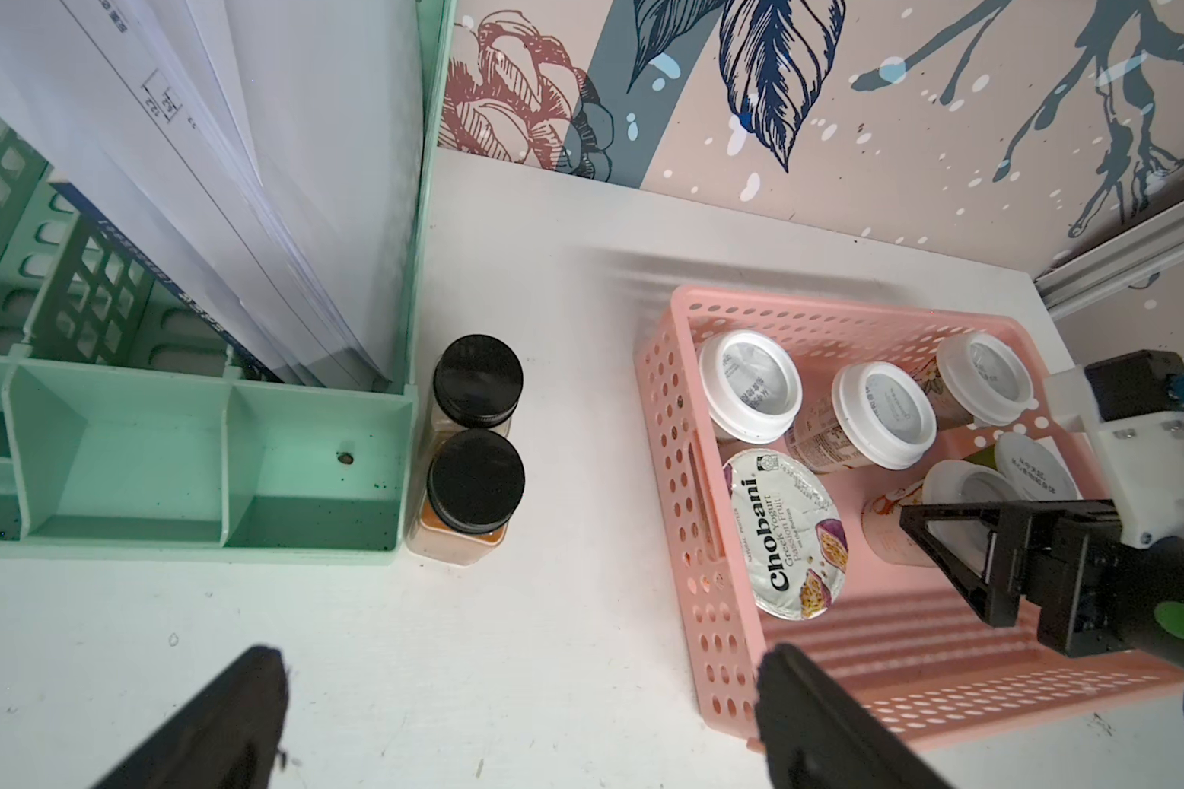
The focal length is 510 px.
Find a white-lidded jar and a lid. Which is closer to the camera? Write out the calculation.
White-lidded jar: pixel (747, 370), depth ≈ 33.6 cm
Lid: pixel (479, 370), depth ≈ 24.7 cm
Compare the depths: 24.7 < 33.6
Answer: lid
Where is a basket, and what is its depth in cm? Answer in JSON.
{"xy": [945, 677], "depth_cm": 36.7}
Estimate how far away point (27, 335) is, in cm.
21.6
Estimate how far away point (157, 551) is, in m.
0.241
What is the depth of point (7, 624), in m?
0.244
